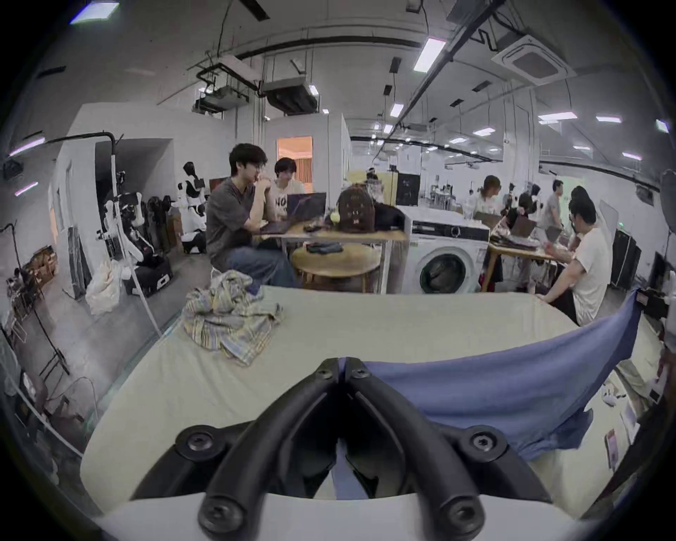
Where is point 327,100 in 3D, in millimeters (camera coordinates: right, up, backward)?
(-351, 5767, -5181)

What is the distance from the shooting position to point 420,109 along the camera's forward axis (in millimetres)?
5446

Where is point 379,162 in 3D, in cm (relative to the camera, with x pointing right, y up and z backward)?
(150.9, 403.2, -666.4)

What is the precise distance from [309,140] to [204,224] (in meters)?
3.959

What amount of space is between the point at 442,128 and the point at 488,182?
6565mm

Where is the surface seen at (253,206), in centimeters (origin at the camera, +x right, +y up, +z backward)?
(-51.9, 39.7, -111.6)

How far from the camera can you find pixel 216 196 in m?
1.046

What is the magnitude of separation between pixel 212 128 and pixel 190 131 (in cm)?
79.5

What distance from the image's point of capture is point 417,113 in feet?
18.238

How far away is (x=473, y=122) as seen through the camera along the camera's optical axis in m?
4.858

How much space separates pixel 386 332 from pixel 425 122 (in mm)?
8326

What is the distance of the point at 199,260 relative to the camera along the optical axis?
8.828 ft

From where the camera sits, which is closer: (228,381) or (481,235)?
(228,381)

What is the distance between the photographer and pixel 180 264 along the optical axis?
2.507m

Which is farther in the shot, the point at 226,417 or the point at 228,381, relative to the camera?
the point at 228,381

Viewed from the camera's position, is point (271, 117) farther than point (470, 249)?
Yes

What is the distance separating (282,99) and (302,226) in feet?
14.862

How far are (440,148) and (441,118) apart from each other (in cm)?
131.2

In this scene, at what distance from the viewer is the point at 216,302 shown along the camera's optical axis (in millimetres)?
605

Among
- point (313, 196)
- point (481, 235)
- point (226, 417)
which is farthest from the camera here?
point (313, 196)

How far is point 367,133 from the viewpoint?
6.148 metres

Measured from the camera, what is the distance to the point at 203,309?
0.605 meters

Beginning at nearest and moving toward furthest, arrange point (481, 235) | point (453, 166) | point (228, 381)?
point (228, 381) → point (481, 235) → point (453, 166)
